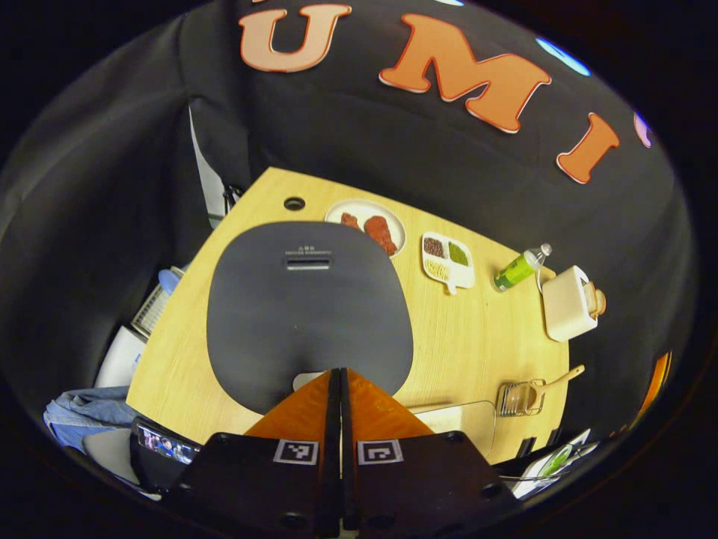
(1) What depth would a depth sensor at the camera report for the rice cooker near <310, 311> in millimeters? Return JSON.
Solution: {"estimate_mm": 236}
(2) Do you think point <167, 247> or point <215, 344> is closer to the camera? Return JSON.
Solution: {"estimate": "point <215, 344>"}
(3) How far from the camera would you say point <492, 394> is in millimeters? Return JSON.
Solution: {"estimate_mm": 407}
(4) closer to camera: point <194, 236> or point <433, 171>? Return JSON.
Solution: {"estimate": "point <433, 171>"}
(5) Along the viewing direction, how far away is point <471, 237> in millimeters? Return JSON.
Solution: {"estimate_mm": 694}
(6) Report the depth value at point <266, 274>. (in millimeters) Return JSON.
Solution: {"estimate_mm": 248}
